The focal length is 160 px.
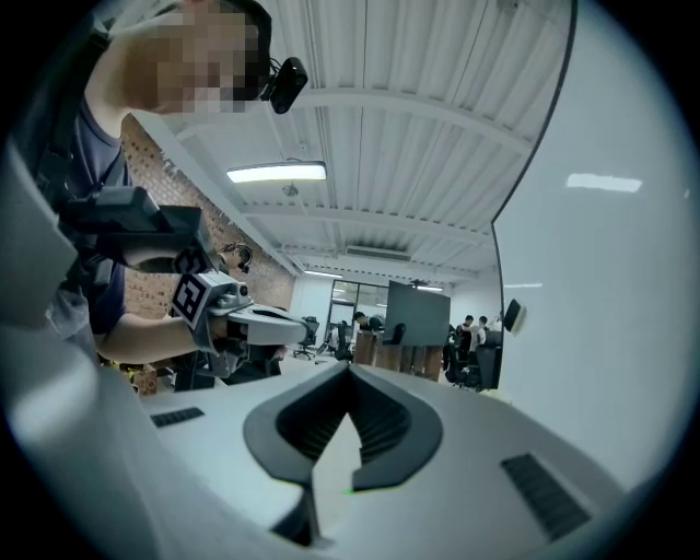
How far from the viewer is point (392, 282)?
1782 mm

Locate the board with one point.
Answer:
[613,273]

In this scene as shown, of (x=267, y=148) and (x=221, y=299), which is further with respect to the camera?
(x=267, y=148)

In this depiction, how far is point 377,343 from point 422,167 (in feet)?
7.59

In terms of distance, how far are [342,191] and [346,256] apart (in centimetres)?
186.6

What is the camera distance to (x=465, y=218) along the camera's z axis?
7.402ft

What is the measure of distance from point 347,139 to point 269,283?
3724 mm

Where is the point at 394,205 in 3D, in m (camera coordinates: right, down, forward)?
(0.671, -1.093, 2.338)

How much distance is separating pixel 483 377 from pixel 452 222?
7.576ft

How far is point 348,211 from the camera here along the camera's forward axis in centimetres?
258.4

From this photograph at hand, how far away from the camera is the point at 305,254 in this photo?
4.10 m

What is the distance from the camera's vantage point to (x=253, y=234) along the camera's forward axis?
10.145ft

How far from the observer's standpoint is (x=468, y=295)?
13.715 feet

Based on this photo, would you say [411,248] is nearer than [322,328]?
Yes

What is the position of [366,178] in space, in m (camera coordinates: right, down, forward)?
(0.217, -1.265, 1.930)

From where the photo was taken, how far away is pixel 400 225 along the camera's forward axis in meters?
2.54

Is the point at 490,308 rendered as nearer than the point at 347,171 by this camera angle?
No

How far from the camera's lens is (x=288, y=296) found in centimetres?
500.5
